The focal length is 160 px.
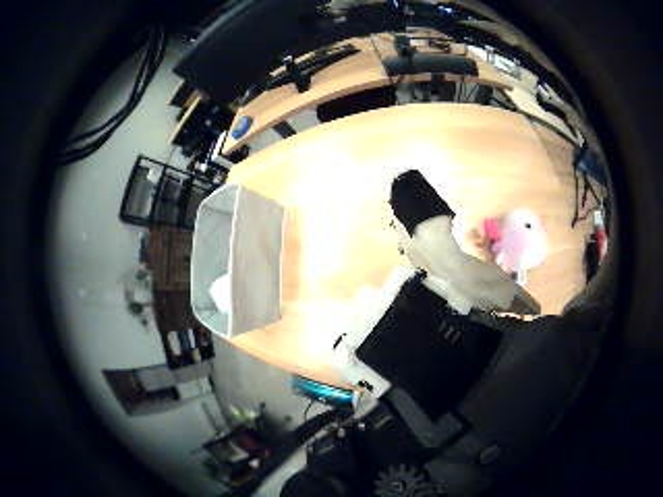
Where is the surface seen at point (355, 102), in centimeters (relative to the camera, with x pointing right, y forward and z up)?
(14.8, 67.3, 78.9)

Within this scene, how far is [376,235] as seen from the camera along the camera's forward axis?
1.070 feet

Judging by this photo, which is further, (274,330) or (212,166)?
(212,166)

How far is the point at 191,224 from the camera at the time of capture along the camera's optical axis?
2053 millimetres

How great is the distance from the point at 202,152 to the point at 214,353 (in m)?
3.232

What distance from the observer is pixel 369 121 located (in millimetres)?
365

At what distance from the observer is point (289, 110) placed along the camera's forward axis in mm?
425

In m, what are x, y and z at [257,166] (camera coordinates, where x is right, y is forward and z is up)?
(-0.274, 0.538, 0.300)

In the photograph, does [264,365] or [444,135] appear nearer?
[444,135]

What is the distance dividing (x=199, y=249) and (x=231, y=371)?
2.448 m

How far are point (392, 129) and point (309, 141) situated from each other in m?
0.254

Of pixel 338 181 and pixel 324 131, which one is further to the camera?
pixel 324 131

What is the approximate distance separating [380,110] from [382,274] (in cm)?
45.7

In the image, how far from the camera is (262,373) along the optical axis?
4.478ft

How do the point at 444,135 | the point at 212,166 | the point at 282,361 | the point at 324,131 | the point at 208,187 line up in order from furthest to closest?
the point at 208,187, the point at 212,166, the point at 324,131, the point at 282,361, the point at 444,135

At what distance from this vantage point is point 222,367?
1712 mm

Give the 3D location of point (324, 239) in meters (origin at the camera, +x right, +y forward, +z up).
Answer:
(-0.011, 0.376, 0.011)

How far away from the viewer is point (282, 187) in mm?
460

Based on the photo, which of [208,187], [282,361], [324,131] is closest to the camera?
[282,361]

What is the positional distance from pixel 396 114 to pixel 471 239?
37.4 centimetres

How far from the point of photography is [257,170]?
53.4cm

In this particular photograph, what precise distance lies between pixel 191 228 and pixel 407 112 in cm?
267.6

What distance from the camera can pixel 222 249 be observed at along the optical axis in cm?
46.7
